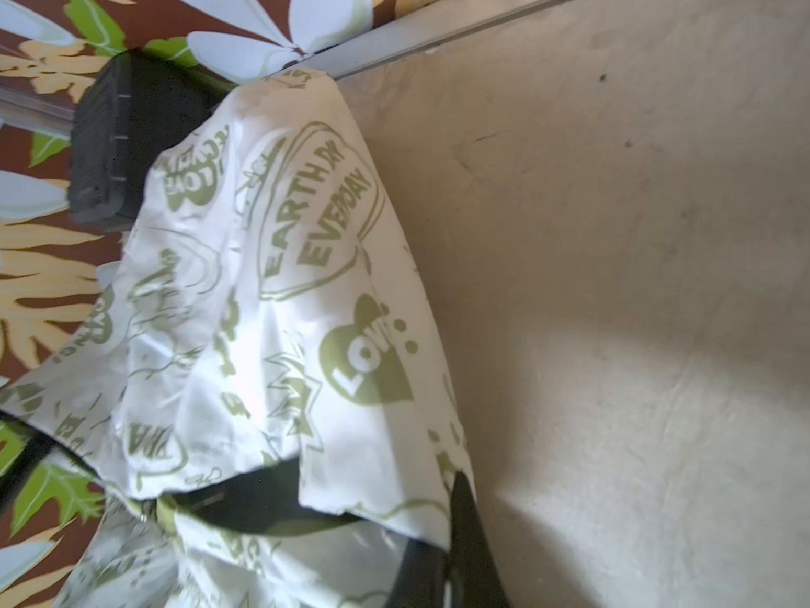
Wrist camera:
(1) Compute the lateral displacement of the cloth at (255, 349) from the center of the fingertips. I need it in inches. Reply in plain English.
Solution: Relative to the jaws, the side-to-side position of the cloth at (255, 349) is 2.5 inches to the left.
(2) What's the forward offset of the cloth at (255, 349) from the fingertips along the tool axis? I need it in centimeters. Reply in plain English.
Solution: The gripper's remaining advance to be level with the cloth at (255, 349) is 3.2 centimeters.
